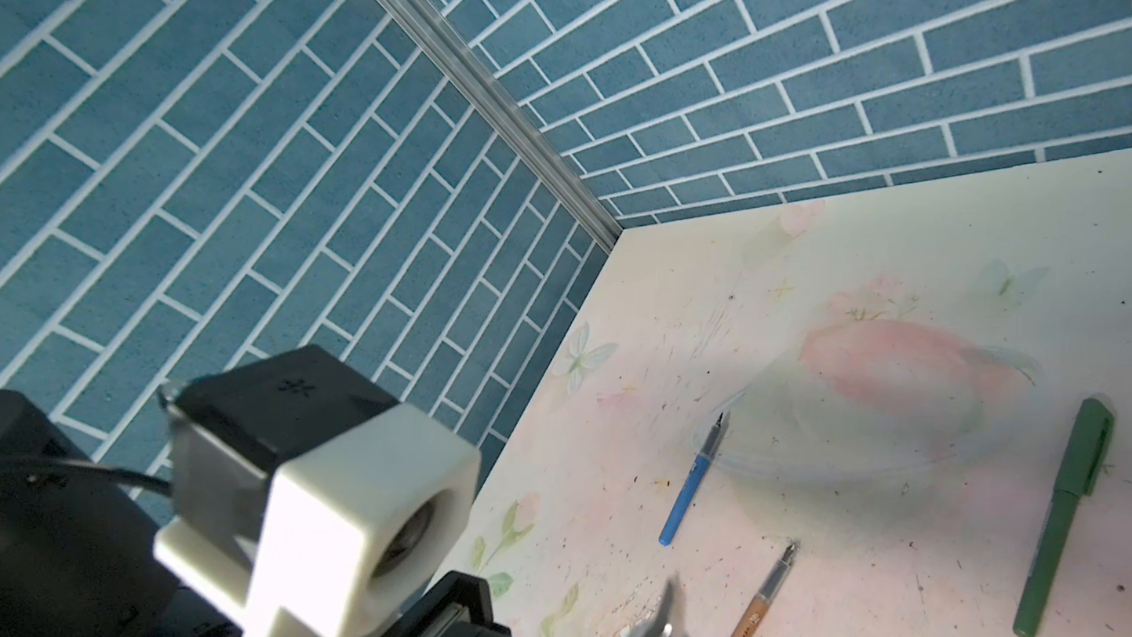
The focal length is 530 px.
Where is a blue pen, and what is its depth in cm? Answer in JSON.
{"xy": [719, 427], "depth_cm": 49.1}
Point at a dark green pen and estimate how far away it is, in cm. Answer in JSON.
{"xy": [1096, 421], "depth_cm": 31.1}
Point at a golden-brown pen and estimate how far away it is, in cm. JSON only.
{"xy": [761, 601], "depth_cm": 38.0}
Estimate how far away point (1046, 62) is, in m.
0.38
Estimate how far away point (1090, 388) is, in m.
0.33
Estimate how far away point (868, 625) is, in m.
0.34
